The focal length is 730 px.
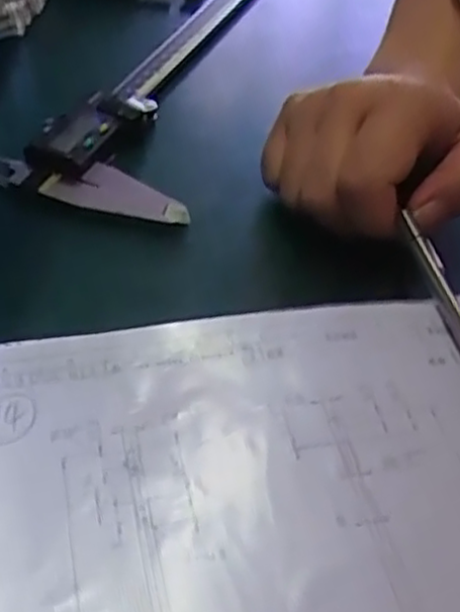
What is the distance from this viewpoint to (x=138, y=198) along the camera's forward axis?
0.31 metres

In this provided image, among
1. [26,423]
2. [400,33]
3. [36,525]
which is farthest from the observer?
[400,33]

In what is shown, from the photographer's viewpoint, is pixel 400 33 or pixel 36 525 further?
pixel 400 33

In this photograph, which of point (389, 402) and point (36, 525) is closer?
point (36, 525)

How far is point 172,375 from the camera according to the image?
227mm

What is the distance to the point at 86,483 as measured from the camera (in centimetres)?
20.0

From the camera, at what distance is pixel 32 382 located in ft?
0.72

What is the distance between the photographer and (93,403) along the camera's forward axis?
21.7cm

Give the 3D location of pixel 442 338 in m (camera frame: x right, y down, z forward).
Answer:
(0.071, 0.011, 0.252)

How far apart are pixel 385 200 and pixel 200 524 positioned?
0.15 m

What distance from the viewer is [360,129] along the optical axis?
0.28 metres

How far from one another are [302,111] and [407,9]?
0.345ft

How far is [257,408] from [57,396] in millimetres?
61

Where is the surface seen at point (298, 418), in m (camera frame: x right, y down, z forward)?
(0.020, 0.034, 0.220)

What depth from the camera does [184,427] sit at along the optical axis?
0.21m

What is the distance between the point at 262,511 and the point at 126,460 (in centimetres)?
4.1

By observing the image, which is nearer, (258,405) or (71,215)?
(258,405)

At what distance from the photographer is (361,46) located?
2.236ft

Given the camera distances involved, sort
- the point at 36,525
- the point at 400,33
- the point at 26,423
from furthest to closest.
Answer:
the point at 400,33, the point at 26,423, the point at 36,525

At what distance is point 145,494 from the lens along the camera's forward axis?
0.20m

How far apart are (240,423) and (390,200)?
0.374 ft

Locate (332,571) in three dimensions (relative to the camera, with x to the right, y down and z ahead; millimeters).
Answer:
(26, 69, 189)

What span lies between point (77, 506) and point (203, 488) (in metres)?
0.04
